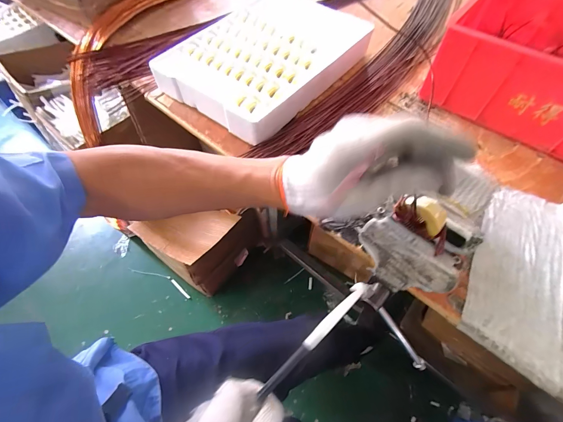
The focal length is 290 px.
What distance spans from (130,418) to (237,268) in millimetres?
819

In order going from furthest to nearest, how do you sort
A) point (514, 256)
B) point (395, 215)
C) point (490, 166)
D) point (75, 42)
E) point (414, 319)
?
point (414, 319)
point (75, 42)
point (490, 166)
point (514, 256)
point (395, 215)

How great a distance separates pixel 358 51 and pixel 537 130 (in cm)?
38.1

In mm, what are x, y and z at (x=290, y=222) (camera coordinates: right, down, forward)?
(38, 49, 1203)

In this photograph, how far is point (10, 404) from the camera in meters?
0.219

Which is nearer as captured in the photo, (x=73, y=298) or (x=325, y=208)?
(x=325, y=208)

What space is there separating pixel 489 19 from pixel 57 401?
936 mm

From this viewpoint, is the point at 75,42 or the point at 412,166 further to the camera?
the point at 75,42

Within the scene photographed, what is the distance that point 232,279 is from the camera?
1.187 meters

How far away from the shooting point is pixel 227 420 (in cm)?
21.9

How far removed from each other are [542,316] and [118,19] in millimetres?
1105

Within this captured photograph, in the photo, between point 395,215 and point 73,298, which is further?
point 73,298

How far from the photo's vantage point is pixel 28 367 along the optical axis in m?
0.233

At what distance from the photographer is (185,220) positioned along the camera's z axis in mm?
960

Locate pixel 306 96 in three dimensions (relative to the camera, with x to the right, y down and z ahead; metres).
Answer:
(0.048, -0.227, 0.589)

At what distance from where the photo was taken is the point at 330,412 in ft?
3.196

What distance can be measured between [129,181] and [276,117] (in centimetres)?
32.5

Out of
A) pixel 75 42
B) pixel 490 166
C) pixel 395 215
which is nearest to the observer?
pixel 395 215

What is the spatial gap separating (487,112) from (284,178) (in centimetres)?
50.8

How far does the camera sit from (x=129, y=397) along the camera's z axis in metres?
0.402

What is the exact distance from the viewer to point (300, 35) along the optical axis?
0.660 metres

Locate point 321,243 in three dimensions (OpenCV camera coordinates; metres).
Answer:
(0.163, 0.134, 1.173)

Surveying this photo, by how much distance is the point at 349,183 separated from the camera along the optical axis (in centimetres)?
24.9
